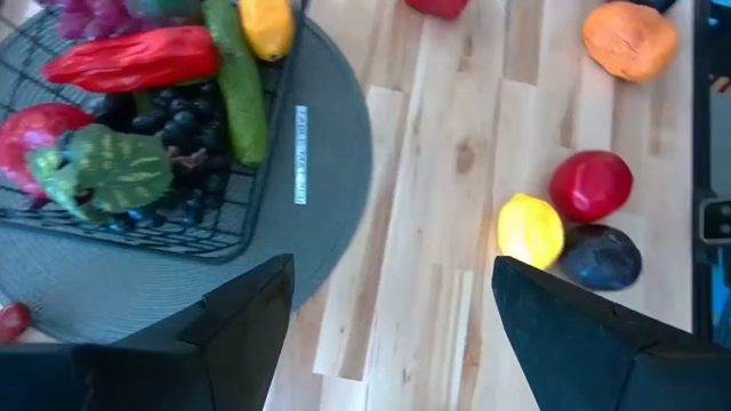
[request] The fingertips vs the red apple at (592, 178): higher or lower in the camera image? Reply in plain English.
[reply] In the camera image, the fingertips appear lower than the red apple at (592, 178).
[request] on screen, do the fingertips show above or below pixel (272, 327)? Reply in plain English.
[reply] The fingertips appear above pixel (272, 327) in the shot.
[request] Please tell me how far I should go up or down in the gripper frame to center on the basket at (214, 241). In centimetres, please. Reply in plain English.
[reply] In the end effector's frame, the vertical correction needed to align with the basket at (214, 241) is 8.3 cm down.
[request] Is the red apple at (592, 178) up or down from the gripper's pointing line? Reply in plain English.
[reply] For pointing at the red apple at (592, 178), the required vertical shift in the gripper's frame is down.
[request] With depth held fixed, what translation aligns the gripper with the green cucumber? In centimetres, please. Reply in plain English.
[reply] The end effector points straight at the green cucumber after shifting 11.9 cm left and 5.0 cm up.
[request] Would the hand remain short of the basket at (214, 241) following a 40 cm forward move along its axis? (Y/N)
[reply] N
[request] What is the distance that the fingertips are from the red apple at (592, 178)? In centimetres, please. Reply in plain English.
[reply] From the fingertips, the distance to the red apple at (592, 178) comes to 28.3 cm.
